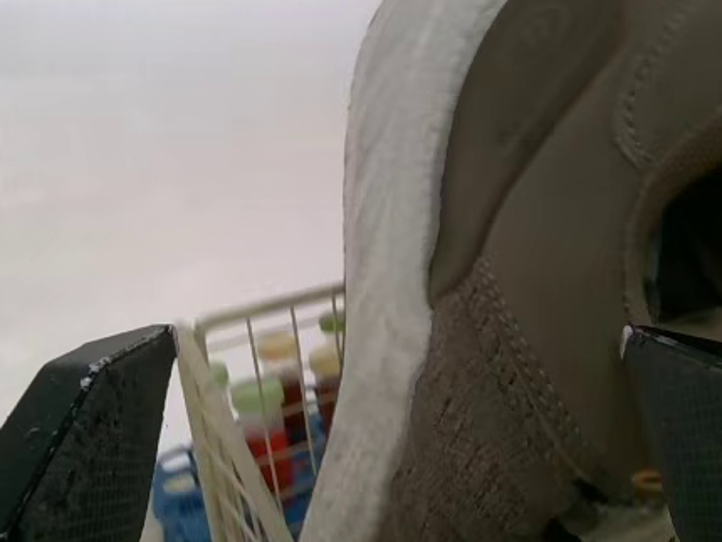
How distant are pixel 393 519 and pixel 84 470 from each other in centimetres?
8.1

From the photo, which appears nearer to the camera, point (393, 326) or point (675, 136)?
point (675, 136)

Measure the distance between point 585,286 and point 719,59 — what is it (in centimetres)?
3.6

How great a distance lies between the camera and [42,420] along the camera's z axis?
0.221 feet

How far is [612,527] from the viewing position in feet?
0.399

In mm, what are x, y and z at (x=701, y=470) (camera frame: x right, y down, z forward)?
(42, 25, 82)

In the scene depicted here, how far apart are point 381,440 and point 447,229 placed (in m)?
0.045

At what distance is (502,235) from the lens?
0.116m

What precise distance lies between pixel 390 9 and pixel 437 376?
3.80 inches

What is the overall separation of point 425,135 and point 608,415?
2.72 inches

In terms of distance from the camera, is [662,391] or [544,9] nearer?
[662,391]

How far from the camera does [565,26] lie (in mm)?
123

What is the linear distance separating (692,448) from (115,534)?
72 millimetres

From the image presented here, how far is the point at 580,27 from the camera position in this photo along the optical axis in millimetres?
119

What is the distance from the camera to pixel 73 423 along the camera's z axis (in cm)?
6.7

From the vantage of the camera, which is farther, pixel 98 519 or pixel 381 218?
pixel 381 218

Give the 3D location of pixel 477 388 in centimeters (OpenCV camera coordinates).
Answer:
(2.0, 2.0, 11.5)

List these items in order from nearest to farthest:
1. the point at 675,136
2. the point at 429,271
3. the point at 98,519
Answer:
the point at 98,519
the point at 675,136
the point at 429,271

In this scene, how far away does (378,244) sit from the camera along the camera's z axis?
0.475 feet

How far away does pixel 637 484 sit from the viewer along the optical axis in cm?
10.5

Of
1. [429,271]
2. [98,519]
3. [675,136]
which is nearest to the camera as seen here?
[98,519]

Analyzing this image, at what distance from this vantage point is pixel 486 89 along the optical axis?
13.5 cm

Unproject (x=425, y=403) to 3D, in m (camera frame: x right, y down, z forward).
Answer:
(0.012, 0.025, 0.123)
